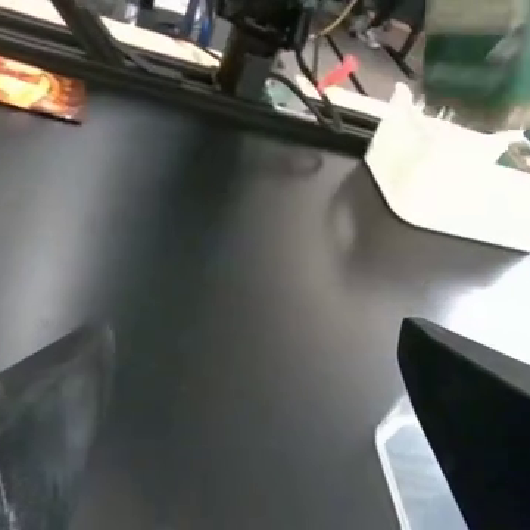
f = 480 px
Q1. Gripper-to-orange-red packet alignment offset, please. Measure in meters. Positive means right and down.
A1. -0.185, -0.057

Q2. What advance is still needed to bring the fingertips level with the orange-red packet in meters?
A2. 0.329

